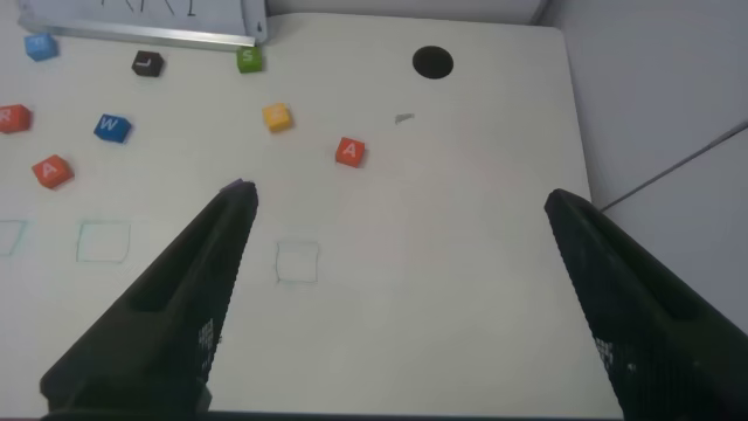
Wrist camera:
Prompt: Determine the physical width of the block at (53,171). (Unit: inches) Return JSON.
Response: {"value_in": 1.4}

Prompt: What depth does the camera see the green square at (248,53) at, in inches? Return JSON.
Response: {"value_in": 20.4}

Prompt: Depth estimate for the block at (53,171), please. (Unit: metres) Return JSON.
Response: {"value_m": 0.451}

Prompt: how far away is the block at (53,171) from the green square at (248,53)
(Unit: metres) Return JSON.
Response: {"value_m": 0.281}

